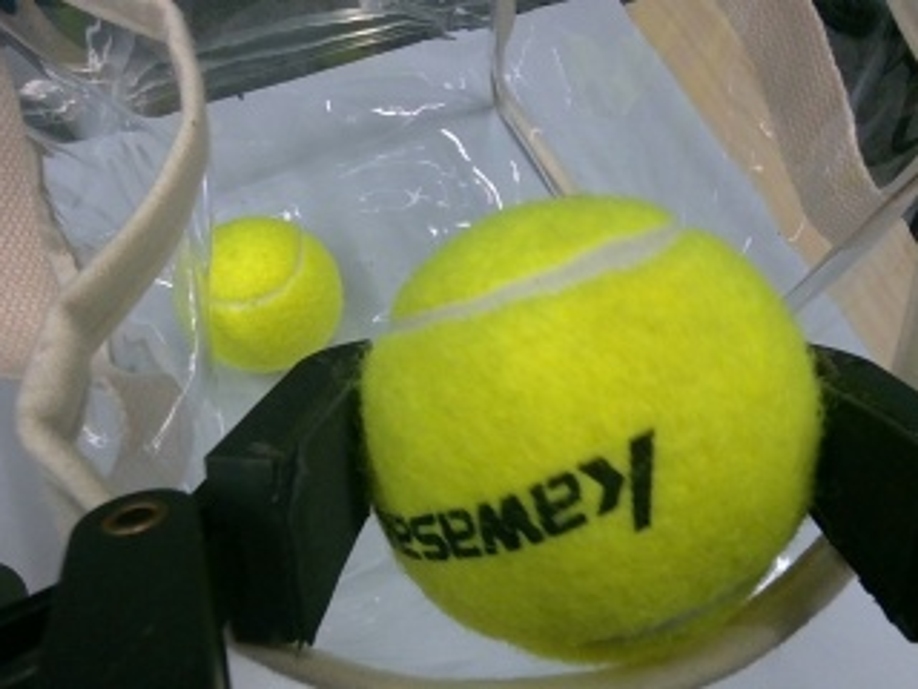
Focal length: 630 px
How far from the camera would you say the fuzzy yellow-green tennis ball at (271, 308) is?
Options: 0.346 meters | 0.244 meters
0.244 meters
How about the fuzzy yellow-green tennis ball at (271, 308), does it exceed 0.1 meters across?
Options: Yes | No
No
